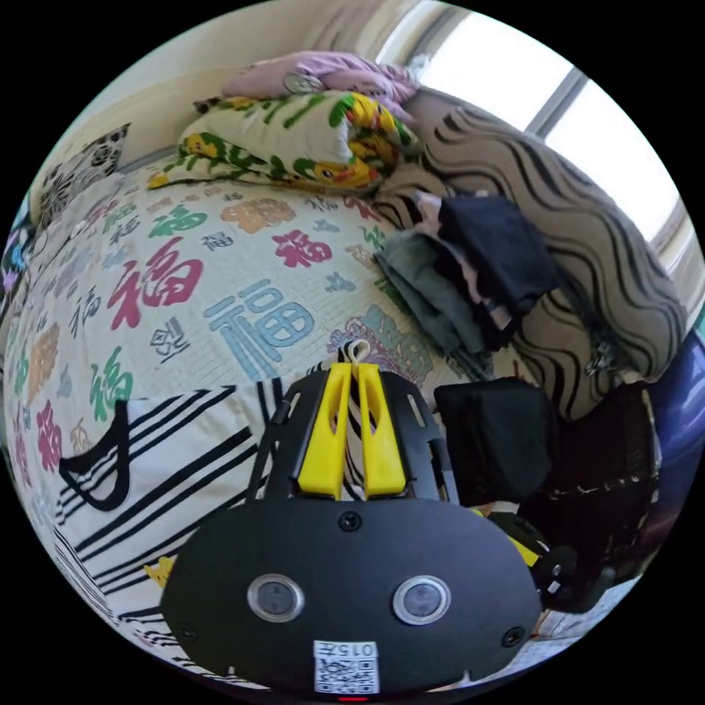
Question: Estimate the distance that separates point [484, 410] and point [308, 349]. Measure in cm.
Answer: 31.6 cm

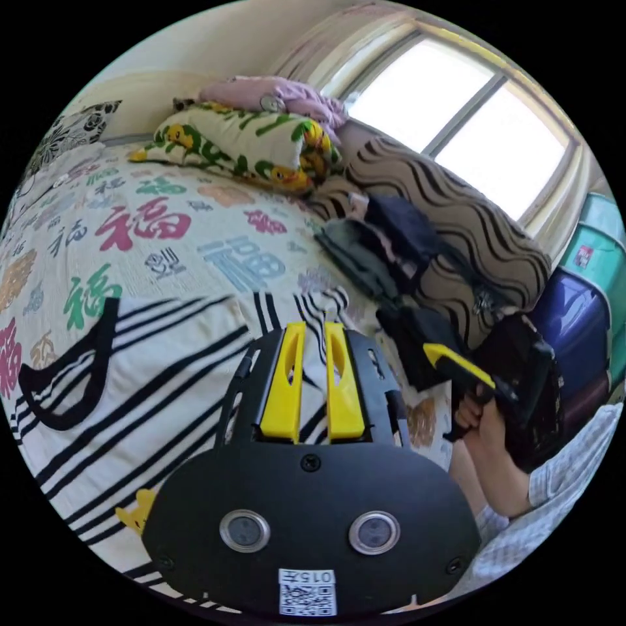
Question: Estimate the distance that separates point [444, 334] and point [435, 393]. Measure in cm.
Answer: 19.2 cm

